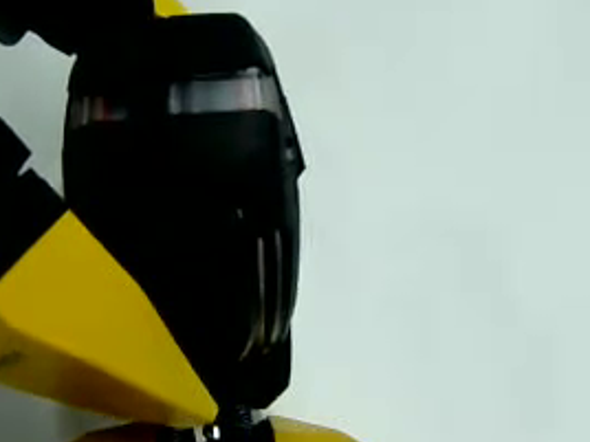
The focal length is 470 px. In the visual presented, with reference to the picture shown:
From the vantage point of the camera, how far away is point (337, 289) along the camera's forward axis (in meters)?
0.15

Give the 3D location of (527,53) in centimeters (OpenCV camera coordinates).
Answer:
(14.7, -9.9, 24.8)

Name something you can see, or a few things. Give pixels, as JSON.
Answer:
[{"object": "blade hook", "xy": [212, 432]}]

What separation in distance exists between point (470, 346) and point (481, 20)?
20.9 centimetres

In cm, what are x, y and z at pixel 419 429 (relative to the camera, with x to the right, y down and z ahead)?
(4.1, 6.5, 13.2)

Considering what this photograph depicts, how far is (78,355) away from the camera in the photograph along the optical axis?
0.180 feet

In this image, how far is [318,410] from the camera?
0.13 metres

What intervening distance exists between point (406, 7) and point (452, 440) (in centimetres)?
23.0

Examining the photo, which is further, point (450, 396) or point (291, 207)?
point (450, 396)

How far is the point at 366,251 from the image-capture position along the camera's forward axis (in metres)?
0.16

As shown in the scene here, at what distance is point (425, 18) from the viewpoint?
0.815 feet

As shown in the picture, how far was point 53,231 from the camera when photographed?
0.185 ft

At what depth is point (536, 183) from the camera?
19.2 centimetres

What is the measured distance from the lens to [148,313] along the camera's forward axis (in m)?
0.07

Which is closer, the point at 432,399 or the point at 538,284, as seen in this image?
the point at 432,399

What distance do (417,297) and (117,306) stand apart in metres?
0.12

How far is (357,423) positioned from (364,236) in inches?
2.57

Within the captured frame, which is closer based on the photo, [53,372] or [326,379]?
[53,372]
